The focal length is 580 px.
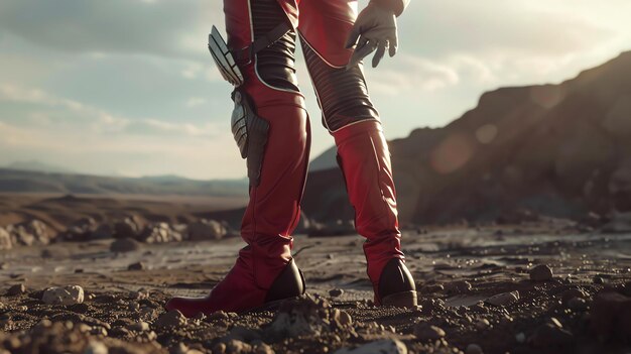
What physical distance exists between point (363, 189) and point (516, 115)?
465 inches

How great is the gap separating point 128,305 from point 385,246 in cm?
100

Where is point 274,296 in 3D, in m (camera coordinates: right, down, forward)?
(-0.13, 0.37, 1.78)

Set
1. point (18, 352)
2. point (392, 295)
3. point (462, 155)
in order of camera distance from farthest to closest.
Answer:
1. point (462, 155)
2. point (392, 295)
3. point (18, 352)

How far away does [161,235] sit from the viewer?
8250mm

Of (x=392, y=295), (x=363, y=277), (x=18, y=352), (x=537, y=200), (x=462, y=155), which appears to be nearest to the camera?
(x=18, y=352)

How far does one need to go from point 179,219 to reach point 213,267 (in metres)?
8.00

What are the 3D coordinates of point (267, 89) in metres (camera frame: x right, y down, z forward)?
(-0.15, -0.27, 1.78)

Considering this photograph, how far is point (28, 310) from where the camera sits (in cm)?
202

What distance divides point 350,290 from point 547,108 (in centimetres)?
1056

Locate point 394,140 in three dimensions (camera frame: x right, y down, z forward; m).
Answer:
(2.10, -0.96, 15.27)

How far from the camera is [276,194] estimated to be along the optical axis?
5.78 feet

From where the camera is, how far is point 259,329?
1230mm

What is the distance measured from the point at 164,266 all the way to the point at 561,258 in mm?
3069

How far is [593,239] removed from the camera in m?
4.89

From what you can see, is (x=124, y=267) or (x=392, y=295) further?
(x=124, y=267)

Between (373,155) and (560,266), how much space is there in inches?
63.0

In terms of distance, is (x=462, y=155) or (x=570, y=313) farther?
(x=462, y=155)

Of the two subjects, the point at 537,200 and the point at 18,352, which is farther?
the point at 537,200

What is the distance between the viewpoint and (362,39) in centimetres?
185

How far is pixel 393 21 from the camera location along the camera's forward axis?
1859 millimetres

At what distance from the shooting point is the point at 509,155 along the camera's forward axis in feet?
38.4

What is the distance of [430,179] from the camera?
12586 mm
